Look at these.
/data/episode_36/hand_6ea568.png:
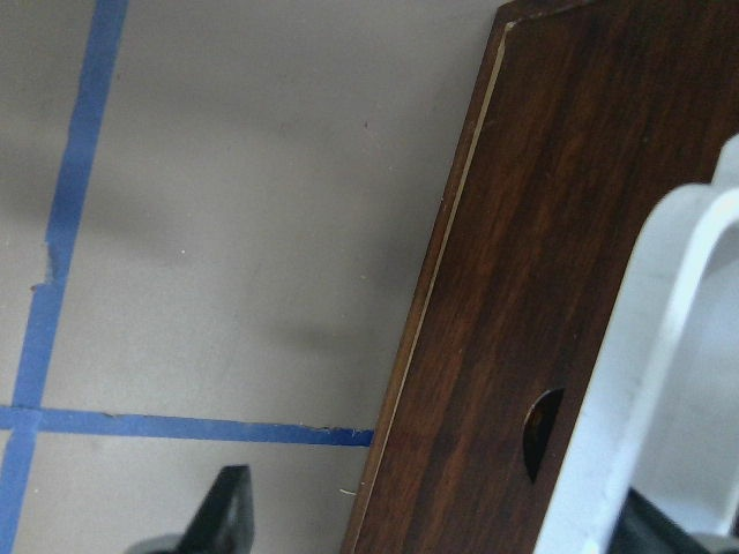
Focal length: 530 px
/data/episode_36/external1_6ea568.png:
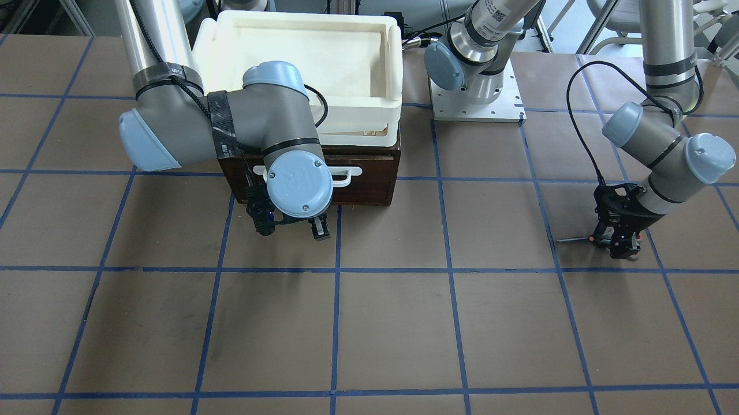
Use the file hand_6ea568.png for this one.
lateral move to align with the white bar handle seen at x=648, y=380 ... right by 4.1cm
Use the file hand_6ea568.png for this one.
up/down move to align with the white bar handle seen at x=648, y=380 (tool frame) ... up by 4.5cm
